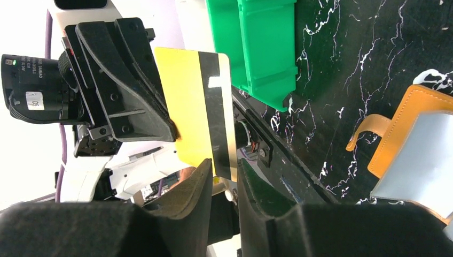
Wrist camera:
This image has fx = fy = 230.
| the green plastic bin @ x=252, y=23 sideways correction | Right by 3.4 cm. |
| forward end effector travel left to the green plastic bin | 18.5 cm. |
